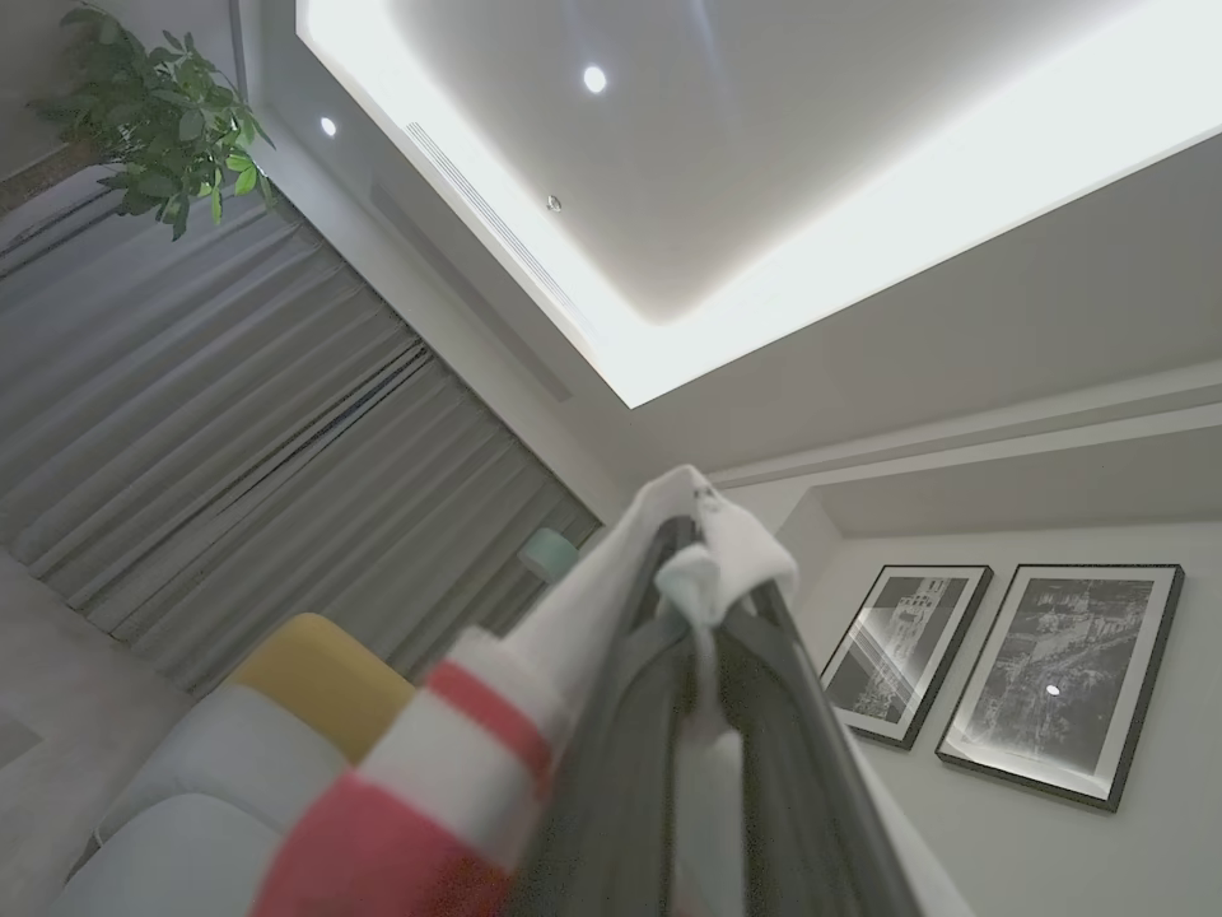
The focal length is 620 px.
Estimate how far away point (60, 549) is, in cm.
264.9
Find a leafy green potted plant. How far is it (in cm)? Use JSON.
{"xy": [161, 107], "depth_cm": 225.0}
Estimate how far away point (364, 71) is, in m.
2.72
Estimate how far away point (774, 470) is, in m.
2.72
